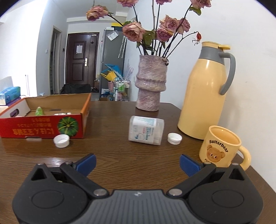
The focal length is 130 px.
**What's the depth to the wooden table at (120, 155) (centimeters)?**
The camera is 28.4 centimetres from the wooden table at (120, 155).

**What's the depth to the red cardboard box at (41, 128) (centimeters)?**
The camera is 26.9 centimetres from the red cardboard box at (41, 128).

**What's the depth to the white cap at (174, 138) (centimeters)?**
The camera is 34.5 centimetres from the white cap at (174, 138).

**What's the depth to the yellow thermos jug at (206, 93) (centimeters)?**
The camera is 32.7 centimetres from the yellow thermos jug at (206, 93).

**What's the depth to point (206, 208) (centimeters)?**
The camera is 4.0 centimetres from point (206, 208).

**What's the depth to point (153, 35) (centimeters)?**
The camera is 40.8 centimetres from point (153, 35).

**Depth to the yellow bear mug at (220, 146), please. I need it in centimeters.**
Roughly 23.6 centimetres from the viewpoint.

